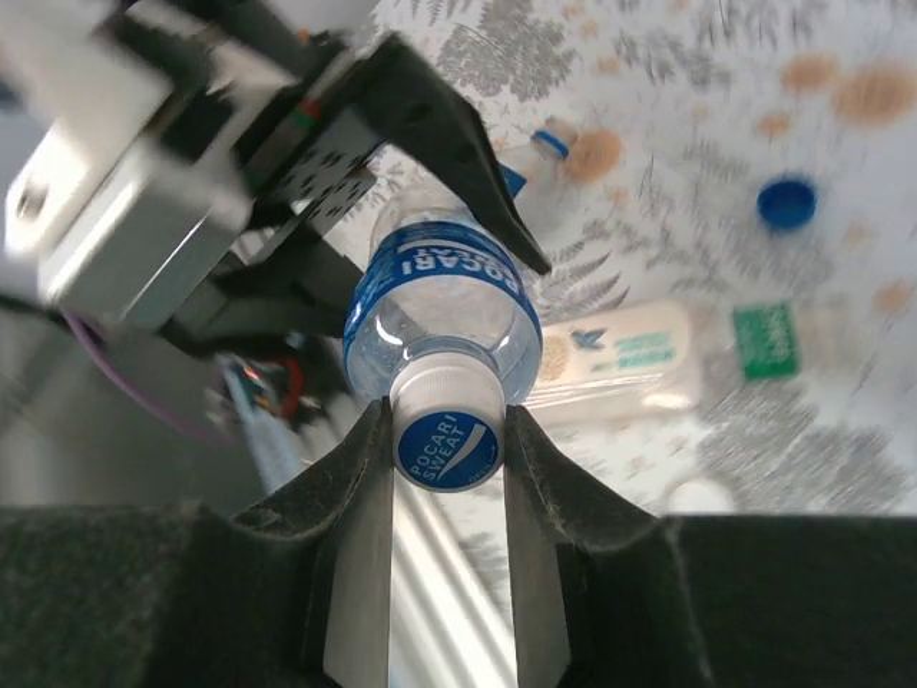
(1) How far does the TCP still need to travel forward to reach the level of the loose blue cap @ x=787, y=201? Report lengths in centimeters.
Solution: approximately 19.7cm
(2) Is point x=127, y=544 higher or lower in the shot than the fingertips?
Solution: lower
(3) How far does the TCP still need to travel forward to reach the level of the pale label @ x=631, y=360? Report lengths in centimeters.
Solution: approximately 10.5cm
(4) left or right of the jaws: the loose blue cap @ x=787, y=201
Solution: right
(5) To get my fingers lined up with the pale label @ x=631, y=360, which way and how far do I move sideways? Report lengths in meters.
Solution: 0.092m right
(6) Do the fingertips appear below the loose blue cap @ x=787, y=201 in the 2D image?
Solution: yes
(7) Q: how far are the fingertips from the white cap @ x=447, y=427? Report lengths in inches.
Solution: approximately 0.6in
